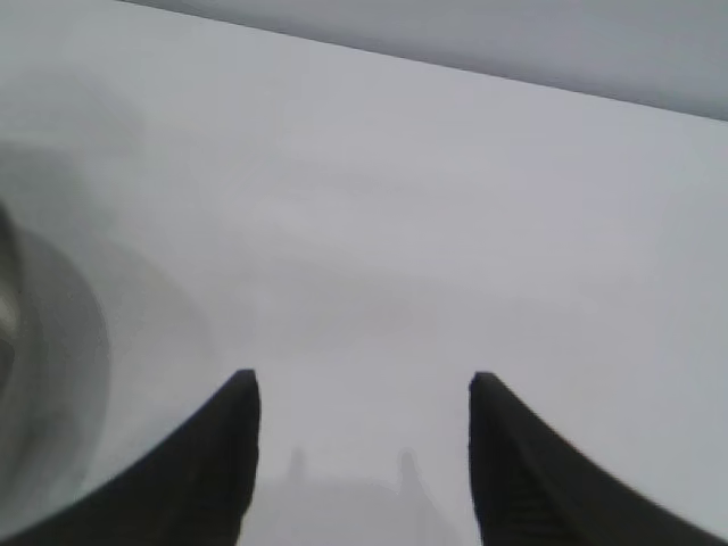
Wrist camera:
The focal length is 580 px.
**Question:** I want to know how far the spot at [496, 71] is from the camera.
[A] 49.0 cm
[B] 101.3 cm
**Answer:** A

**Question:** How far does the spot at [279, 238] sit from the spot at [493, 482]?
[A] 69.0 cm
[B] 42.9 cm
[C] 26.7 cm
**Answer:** C

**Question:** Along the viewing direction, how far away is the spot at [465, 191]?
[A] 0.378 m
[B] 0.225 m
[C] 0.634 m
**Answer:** A

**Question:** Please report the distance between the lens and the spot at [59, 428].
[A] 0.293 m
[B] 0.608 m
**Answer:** A

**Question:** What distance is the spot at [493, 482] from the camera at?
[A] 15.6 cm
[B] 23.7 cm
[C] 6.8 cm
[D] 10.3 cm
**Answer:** D

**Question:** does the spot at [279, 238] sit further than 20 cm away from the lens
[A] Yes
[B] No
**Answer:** A

